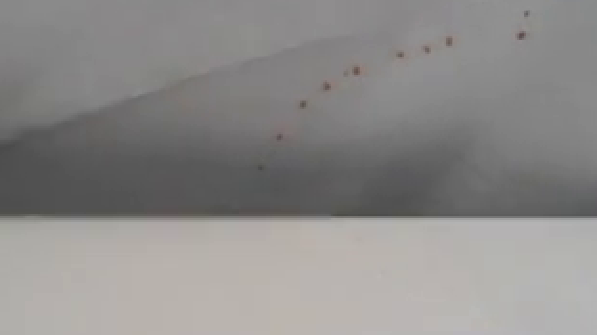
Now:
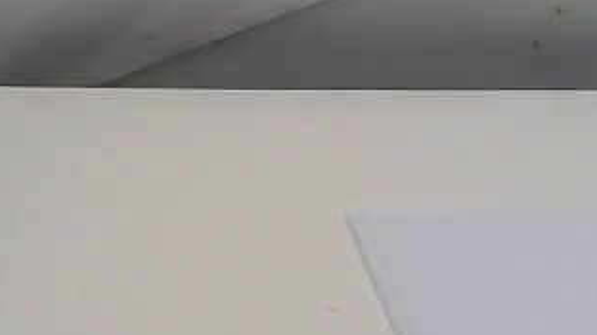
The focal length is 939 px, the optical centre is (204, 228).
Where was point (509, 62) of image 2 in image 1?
[238, 181]
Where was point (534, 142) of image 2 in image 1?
[251, 273]
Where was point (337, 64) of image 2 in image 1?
[78, 181]
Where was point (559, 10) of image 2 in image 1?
[279, 137]
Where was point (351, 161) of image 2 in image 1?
[80, 297]
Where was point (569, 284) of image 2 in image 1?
out of view
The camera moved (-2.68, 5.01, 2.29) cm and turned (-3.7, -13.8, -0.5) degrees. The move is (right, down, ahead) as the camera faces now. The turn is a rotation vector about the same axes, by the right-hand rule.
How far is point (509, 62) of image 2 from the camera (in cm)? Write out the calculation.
In image 1: (238, 181)
Lens distortion: small
With the camera's turn undone = (238, 181) rotated by (3.7, 13.8, 0.5) degrees = (473, 118)
Parallax in y = 118 - 62 = 56 px
Pixels from centre = 118 - 228 = -110 px
Depth = (focal length * move down - pixels from centre * move ahead) / parallax = (939 * 5.01 - (-110) * 2.29) / 56 = (4704.39 - (-251.9)) / 56 = 4956.29 / 56 = 88.5 cm
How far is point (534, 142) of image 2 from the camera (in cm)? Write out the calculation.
In image 1: (251, 273)
Lens distortion: small
With the camera's turn undone = (251, 273) rotated by (3.7, 13.8, 0.5) degrees = (485, 214)
Parallax in y = 214 - 142 = 72 px
Pixels from centre = 214 - 228 = -14 px
Depth = (focal length * move down - pixels from centre * move ahead) / parallax = (939 * 5.01 - (-14) * 2.29) / 72 = (4704.39 - (-32.06)) / 72 = 4736.45 / 72 = 65.8 cm
